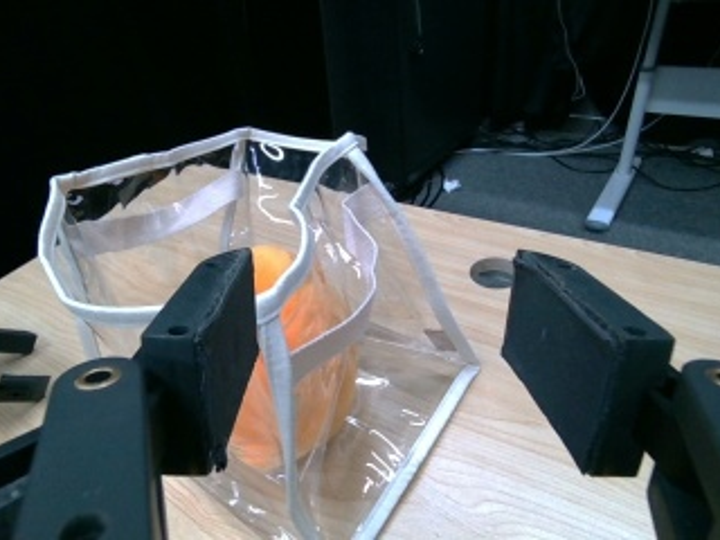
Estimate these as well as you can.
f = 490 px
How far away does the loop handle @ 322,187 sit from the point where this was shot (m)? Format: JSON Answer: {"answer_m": 0.308}
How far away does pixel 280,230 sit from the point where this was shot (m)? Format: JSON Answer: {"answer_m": 0.457}
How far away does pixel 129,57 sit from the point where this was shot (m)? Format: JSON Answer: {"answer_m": 1.097}
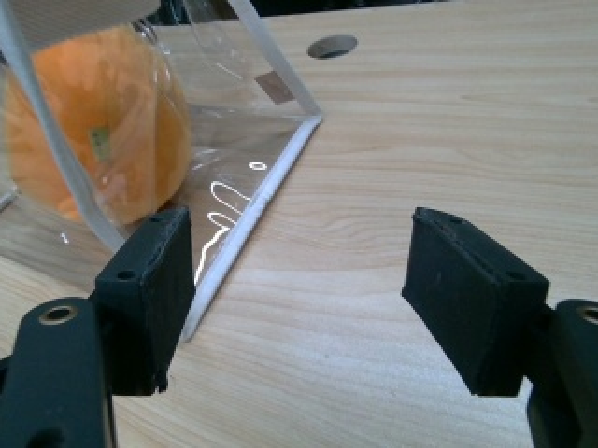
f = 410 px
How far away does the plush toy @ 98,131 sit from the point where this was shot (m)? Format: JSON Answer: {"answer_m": 0.205}
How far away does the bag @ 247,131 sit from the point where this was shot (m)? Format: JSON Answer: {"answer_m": 0.325}
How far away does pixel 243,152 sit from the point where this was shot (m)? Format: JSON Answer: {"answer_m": 0.308}
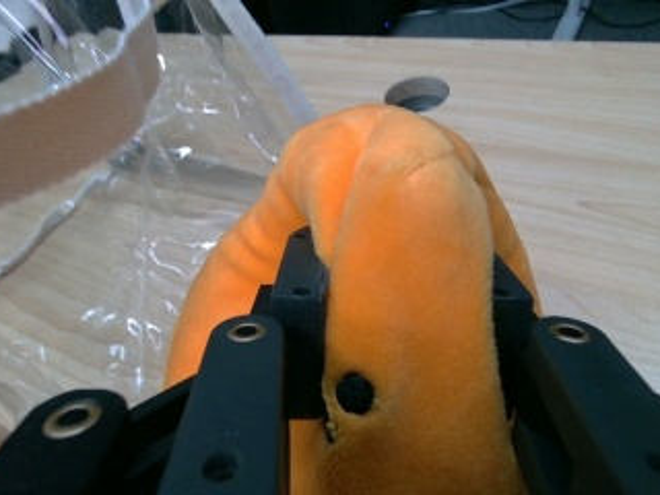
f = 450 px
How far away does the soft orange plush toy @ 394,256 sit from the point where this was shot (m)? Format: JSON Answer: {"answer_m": 0.072}
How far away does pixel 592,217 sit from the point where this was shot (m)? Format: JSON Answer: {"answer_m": 0.232}
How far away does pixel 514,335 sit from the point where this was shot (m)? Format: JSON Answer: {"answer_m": 0.075}
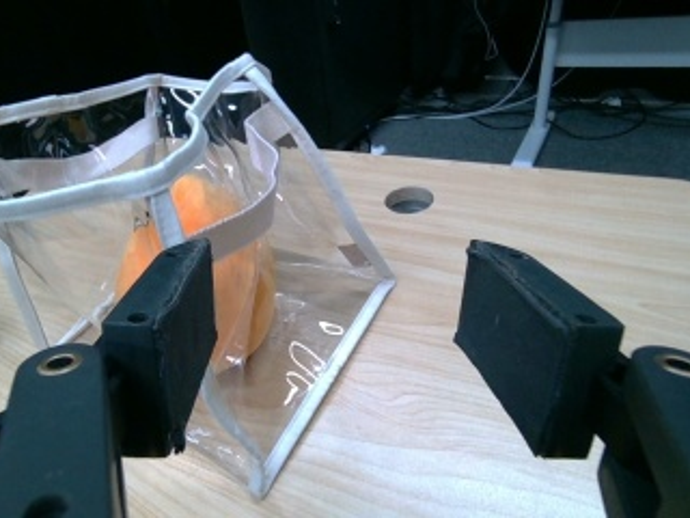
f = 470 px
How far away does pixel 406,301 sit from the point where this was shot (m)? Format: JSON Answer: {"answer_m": 0.386}
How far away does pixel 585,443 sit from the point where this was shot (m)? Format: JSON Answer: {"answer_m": 0.079}
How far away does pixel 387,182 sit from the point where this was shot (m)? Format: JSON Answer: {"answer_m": 0.525}
